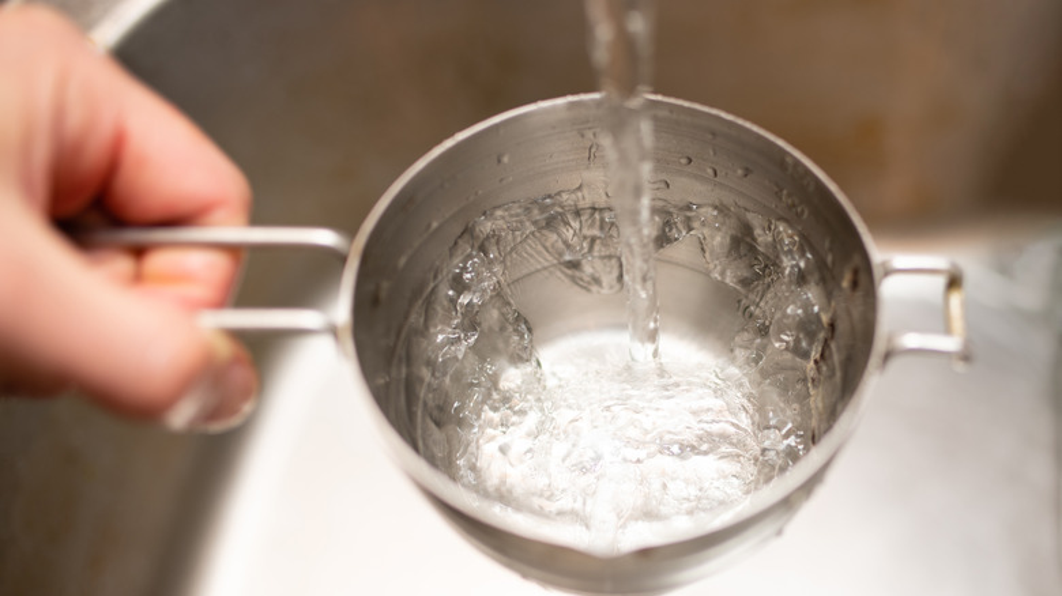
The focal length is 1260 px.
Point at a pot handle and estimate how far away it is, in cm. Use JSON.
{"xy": [237, 240], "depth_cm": 25.4}
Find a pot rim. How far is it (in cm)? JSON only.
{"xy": [538, 534], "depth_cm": 22.6}
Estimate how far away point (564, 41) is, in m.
0.374
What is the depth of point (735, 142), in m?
0.269
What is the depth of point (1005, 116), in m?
0.372
